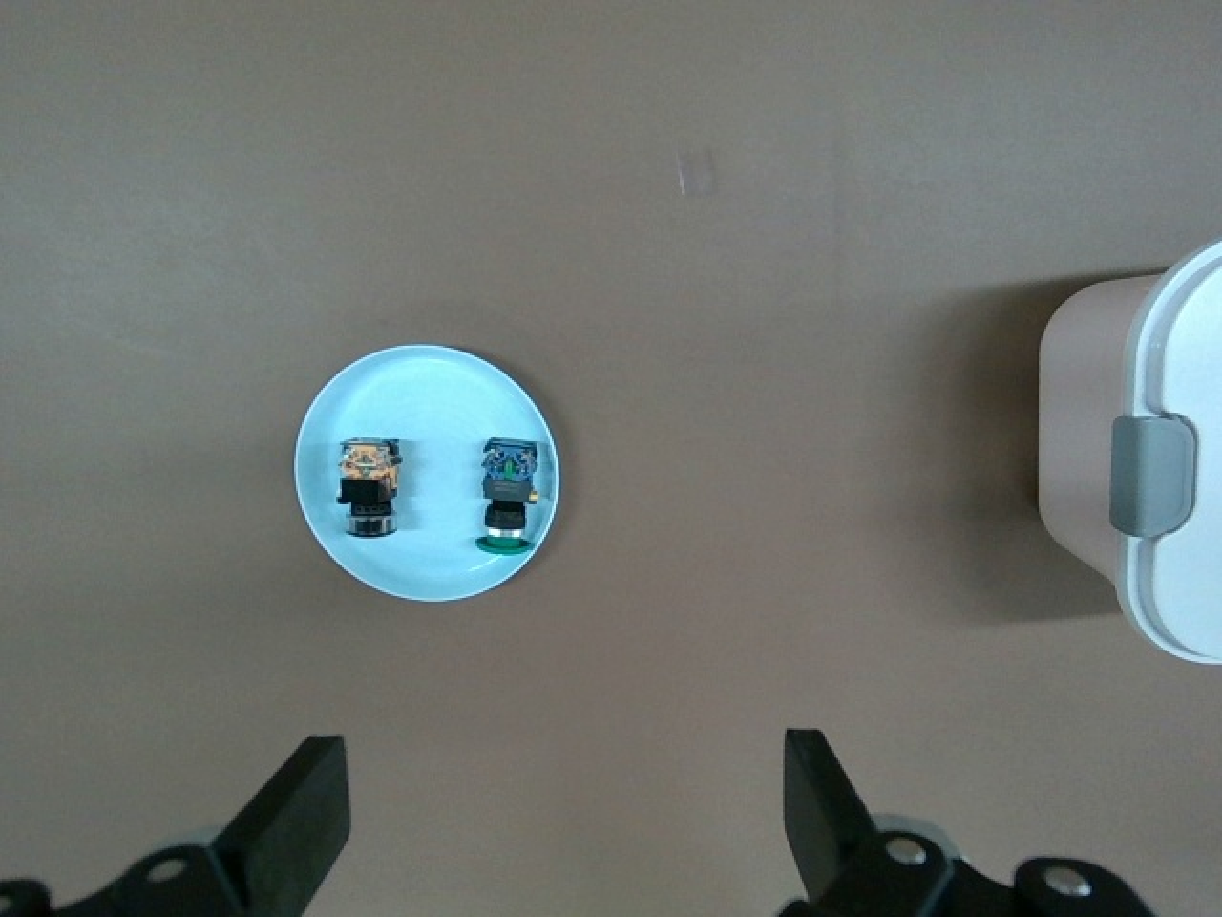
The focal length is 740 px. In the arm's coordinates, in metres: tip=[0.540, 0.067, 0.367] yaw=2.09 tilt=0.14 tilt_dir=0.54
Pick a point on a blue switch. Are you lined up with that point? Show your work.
Blue switch: pixel (506, 491)
Going straight down, the gripper lands at: (600, 433)
Gap right in the picture ≈ -0.064 m
Gap up in the picture ≈ -0.034 m
Picture right, in the arm's axes = (cos(yaw), sin(yaw)) = (cos(2.09), sin(2.09)) = (-0.496, 0.868)
Picture up, in the arm's axes = (-sin(yaw), cos(yaw)) = (-0.868, -0.496)
Move = gap right · picture right + gap up · picture up = -0.064 · (-0.496, 0.868) + (-0.034) · (-0.868, -0.496) = (0.061, -0.039) m
Goal = tip + move = (0.540, 0.067) + (0.061, -0.039) = (0.601, 0.028) m
Length of the move = √(0.061² + (-0.039)²) = 0.072 m
Lined up (within 0.02 m)? 0.072 ≥ 0.02, so no
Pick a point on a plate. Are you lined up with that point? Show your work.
Plate: pixel (428, 390)
Going straight down, the gripper lands at: (600, 433)
Gap right in the picture ≈ -0.119 m
Gap up in the picture ≈ 0.033 m
Picture right, in the arm's axes = (cos(yaw), sin(yaw)) = (cos(2.09), sin(2.09)) = (-0.496, 0.868)
Picture up, in the arm's axes = (-sin(yaw), cos(yaw)) = (-0.868, -0.496)
Move = gap right · picture right + gap up · picture up = -0.119 · (-0.496, 0.868) + 0.033 · (-0.868, -0.496) = (0.030, -0.120) m
Goal = tip + move = (0.540, 0.067) + (0.030, -0.120) = (0.570, -0.053) m
Length of the move = √(0.030² + (-0.120)²) = 0.124 m
Lined up (within 0.02 m)? 0.124 ≥ 0.02, so no
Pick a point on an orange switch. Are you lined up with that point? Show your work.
Orange switch: pixel (365, 484)
Going straight down, the gripper lands at: (600, 433)
Gap right in the picture ≈ -0.160 m
Gap up in the picture ≈ -0.026 m
Picture right, in the arm's axes = (cos(yaw), sin(yaw)) = (cos(2.09), sin(2.09)) = (-0.496, 0.868)
Picture up, in the arm's axes = (-sin(yaw), cos(yaw)) = (-0.868, -0.496)
Move = gap right · picture right + gap up · picture up = -0.160 · (-0.496, 0.868) + (-0.026) · (-0.868, -0.496) = (0.102, -0.126) m
Goal = tip + move = (0.540, 0.067) + (0.102, -0.126) = (0.642, -0.059) m
Length of the move = √(0.102² + (-0.126)²) = 0.162 m
Lined up (within 0.02 m)? 0.162 ≥ 0.02, so no
